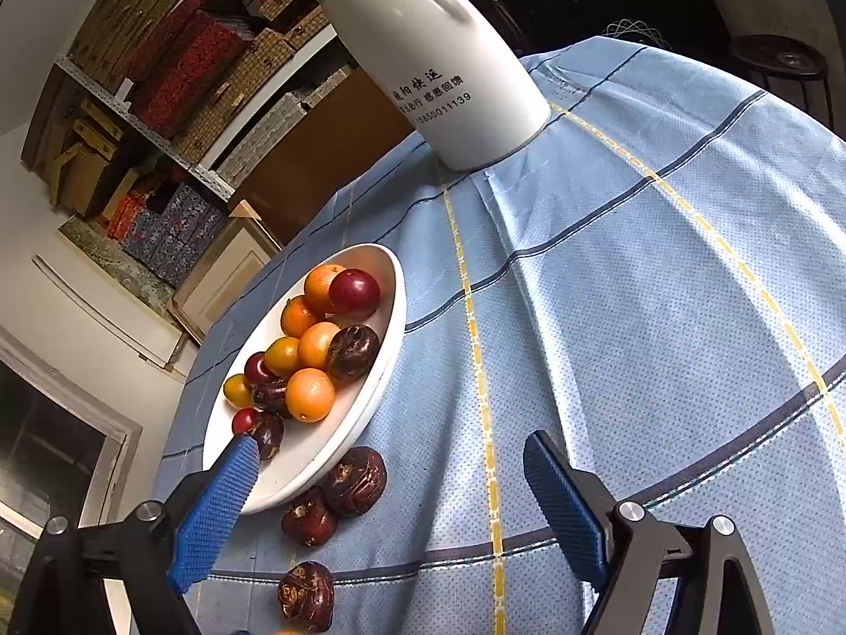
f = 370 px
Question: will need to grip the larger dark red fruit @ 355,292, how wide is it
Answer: 4.0 cm

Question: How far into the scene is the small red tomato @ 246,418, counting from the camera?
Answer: 30.1 cm

